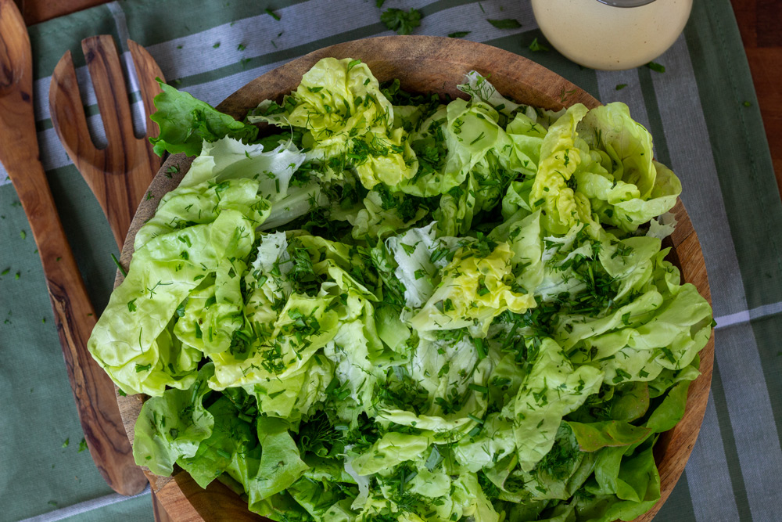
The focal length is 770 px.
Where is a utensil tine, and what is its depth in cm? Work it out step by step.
Pixel: (109, 92)
Opposite edges: (98, 34), (120, 163)
Size in the image = √((120 - 98)² + (163 - 34)²) = 131 px
Real size ≈ 7.8 cm
Depth = focal length · real size / size in the image = 770 · 7.8 / 131 = 45.8 cm
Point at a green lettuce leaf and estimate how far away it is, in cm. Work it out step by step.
Pixel: (191, 124)
Opposite edges: (150, 116), (256, 135)
Size in the image = √((256 - 150)² + (135 - 116)²) = 108 px
Real size ≈ 5.3 cm
Depth = focal length · real size / size in the image = 770 · 5.3 / 108 = 37.8 cm
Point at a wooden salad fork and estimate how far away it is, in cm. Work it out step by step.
Pixel: (123, 145)
Opposite edges: (95, 36), (121, 247)
Size in the image = √((121 - 95)² + (247 - 36)²) = 213 px
Real size ≈ 12.8 cm
Depth = focal length · real size / size in the image = 770 · 12.8 / 213 = 46.3 cm
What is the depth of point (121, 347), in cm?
35.8
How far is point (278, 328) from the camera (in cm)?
35.5
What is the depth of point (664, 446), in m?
0.391
